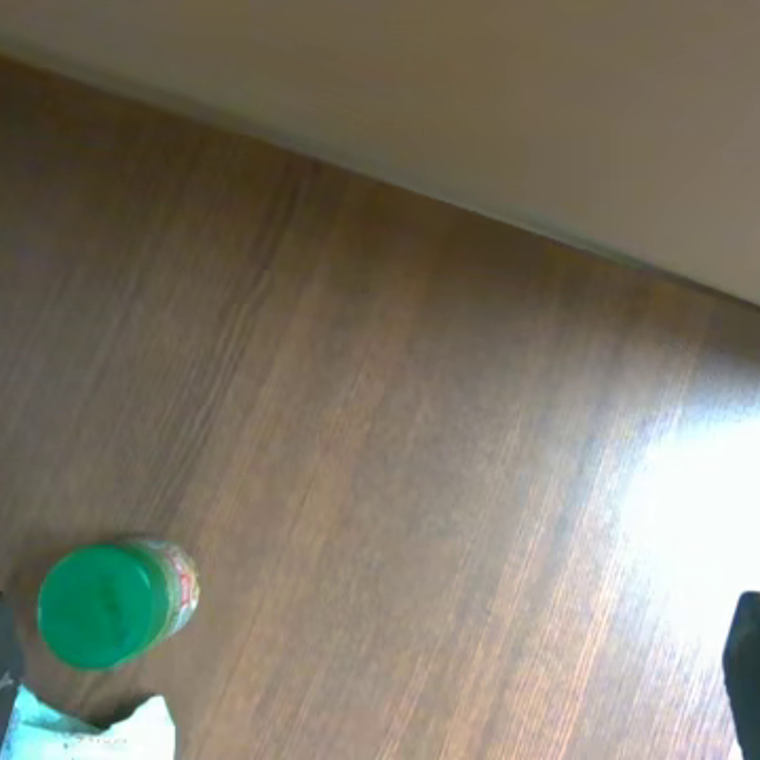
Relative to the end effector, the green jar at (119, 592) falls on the left.
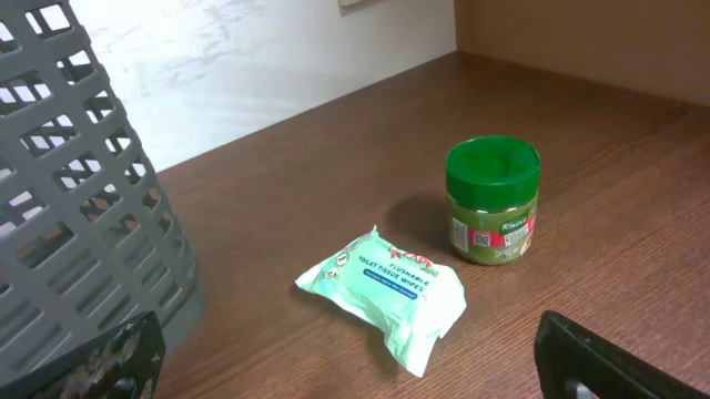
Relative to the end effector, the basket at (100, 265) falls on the left.
